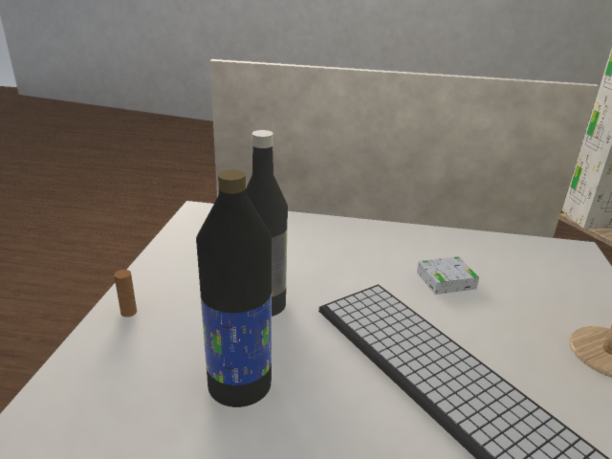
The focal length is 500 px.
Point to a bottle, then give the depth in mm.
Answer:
[235, 295], 579 mm

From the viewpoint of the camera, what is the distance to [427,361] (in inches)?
28.62

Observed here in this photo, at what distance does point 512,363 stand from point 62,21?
17.859 feet

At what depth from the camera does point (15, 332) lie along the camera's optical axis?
6.929 feet

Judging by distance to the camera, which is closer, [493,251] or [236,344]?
[236,344]

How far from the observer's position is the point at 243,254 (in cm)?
55.6

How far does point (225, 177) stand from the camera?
0.548 m

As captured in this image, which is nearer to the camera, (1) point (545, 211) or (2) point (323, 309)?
(2) point (323, 309)

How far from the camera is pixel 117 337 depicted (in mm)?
776

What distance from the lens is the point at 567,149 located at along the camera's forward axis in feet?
4.151

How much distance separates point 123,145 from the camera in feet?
13.699

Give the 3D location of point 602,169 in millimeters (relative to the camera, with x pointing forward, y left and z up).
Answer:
(625, -368, 74)

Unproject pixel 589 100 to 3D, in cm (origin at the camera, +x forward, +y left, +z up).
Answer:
(120.5, -67.8, 30.7)

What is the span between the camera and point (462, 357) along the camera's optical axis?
2.422 ft

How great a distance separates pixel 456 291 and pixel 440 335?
15.2 centimetres

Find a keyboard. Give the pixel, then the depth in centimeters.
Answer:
[452,382], 69.4 centimeters

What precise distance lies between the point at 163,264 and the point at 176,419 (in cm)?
37.9

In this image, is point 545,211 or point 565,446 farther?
point 545,211

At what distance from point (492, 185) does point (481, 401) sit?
799mm
